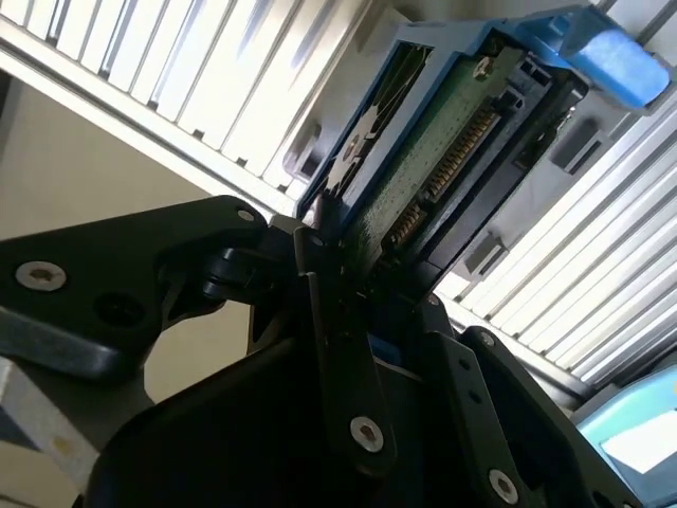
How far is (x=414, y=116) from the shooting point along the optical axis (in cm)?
12.9

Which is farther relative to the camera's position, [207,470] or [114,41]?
[114,41]

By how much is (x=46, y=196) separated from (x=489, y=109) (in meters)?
1.523

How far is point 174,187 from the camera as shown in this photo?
1.240 metres

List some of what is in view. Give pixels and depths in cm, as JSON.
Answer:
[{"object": "disk", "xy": [444, 159], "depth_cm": 10.9}]

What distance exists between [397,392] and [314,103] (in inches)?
11.17

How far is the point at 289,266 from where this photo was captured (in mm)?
113

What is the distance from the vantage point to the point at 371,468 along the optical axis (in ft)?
0.202

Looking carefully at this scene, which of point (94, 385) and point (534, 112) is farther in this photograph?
point (534, 112)

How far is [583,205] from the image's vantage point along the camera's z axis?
35.3 centimetres

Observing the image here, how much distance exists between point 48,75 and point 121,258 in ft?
1.169

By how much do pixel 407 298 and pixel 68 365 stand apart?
83 mm

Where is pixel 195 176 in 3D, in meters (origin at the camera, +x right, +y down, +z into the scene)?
(-0.125, -0.067, 0.368)

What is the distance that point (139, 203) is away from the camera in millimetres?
1275

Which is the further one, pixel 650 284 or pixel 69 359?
pixel 650 284

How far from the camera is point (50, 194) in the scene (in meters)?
1.284

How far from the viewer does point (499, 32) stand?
0.348 feet

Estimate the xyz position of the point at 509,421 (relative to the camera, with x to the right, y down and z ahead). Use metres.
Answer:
(0.041, 0.040, 0.098)
